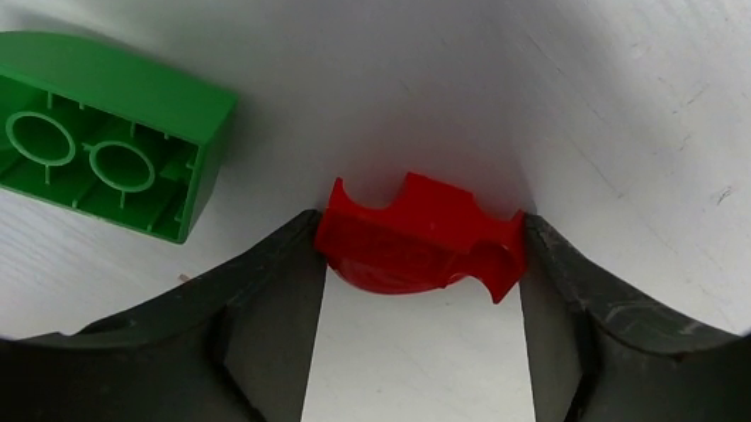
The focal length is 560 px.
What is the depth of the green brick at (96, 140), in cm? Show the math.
True span ≈ 3.6 cm
Edge pixels: (74, 209), (125, 51)
Span in the image = √((125 - 74)² + (209 - 51)²) = 166 px
Depth = focal length × true span / span in the image = 560 × 3.6 / 166 = 12.1 cm
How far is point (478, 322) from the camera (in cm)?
17.4
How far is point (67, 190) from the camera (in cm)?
12.1
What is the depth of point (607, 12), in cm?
11.5
